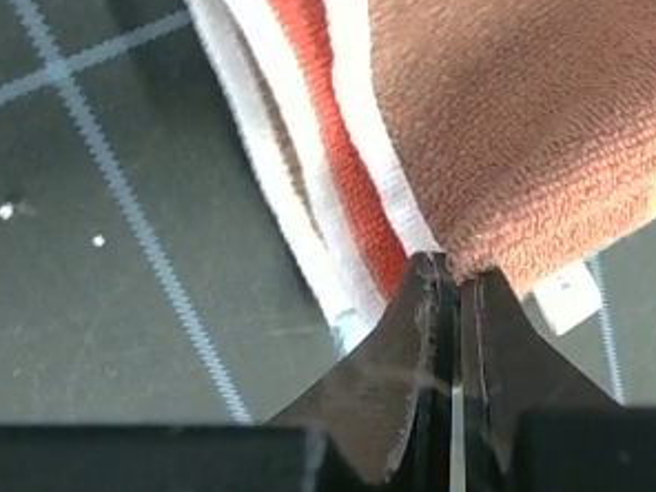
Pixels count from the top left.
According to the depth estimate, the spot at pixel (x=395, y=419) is 3 inches from the camera.
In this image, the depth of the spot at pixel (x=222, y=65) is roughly 7 inches.
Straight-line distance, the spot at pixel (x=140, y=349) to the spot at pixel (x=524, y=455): 6 inches.
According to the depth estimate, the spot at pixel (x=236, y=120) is 7 inches from the camera.
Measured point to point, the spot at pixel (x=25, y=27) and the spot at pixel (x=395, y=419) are 4 inches apart.
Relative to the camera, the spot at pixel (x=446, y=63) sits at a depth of 6 inches.
